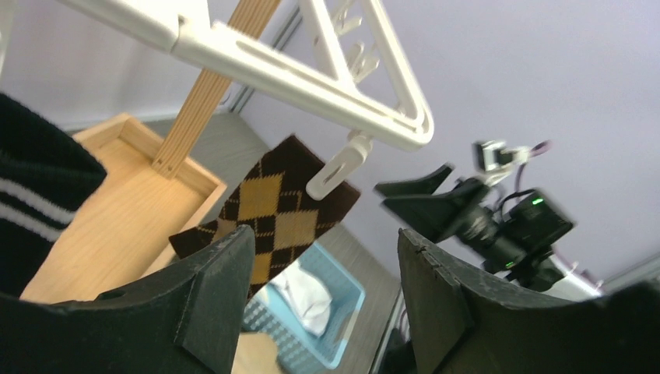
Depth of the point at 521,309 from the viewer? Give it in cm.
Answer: It's roughly 5 cm from the lens.
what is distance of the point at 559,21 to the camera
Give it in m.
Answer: Looks like 0.70 m.
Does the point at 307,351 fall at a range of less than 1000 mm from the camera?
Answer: yes
